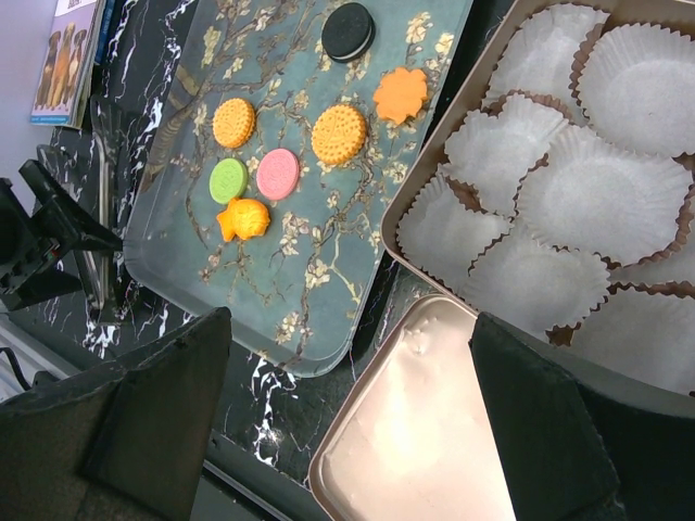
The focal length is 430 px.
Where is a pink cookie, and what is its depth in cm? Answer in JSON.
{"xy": [278, 168], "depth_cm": 37.2}
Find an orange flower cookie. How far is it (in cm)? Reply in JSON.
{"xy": [339, 135], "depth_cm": 33.8}
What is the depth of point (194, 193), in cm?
43.3
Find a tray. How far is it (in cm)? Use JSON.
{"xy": [293, 284], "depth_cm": 36.0}
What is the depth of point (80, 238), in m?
0.401
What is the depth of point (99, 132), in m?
0.533
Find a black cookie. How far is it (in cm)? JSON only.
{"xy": [349, 32], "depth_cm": 34.6}
